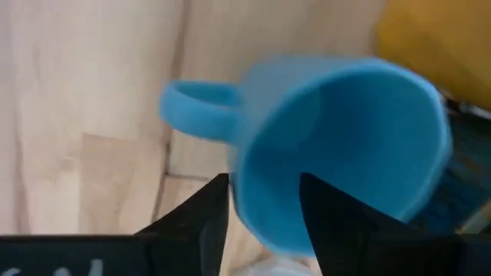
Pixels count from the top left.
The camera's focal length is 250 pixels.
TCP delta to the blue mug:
right: 0.025 m; up: 0.008 m; forward: 0.074 m
